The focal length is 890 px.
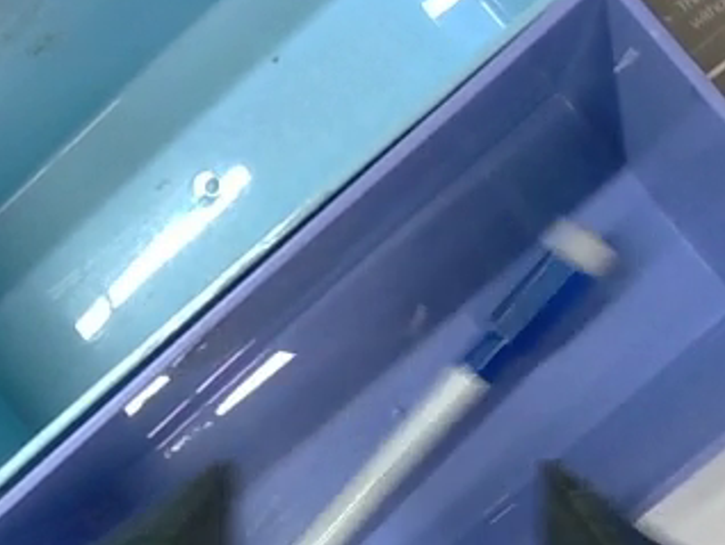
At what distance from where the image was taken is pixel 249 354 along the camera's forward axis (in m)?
0.222

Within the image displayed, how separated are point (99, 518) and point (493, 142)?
133mm

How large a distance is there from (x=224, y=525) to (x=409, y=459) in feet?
0.289

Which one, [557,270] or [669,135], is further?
[557,270]

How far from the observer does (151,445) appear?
22.1cm

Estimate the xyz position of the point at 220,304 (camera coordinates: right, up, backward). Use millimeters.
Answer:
(-24, -6, -152)

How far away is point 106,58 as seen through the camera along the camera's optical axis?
21.5cm

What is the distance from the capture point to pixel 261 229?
0.224 meters

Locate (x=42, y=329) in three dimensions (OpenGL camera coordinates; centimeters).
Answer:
(-8.2, -1.5, -23.2)

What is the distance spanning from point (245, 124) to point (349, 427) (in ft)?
0.260

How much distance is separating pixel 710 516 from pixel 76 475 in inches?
5.75

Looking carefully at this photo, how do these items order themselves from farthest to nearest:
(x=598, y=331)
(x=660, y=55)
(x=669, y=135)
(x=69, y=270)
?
(x=69, y=270), (x=598, y=331), (x=669, y=135), (x=660, y=55)

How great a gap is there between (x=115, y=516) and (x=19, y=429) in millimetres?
33

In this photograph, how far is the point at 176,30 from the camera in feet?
0.743

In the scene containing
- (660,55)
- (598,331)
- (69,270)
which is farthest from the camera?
(69,270)

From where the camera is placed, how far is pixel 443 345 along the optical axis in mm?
217

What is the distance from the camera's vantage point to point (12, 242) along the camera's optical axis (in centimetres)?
23.4

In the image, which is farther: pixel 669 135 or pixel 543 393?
pixel 543 393

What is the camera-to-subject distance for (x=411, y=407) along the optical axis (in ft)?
0.713

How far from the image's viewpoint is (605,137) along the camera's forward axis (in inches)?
8.27

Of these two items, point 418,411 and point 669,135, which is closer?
point 669,135

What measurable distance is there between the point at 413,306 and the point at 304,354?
30mm

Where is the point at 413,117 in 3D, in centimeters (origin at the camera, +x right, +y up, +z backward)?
(0.9, 2.5, -15.1)
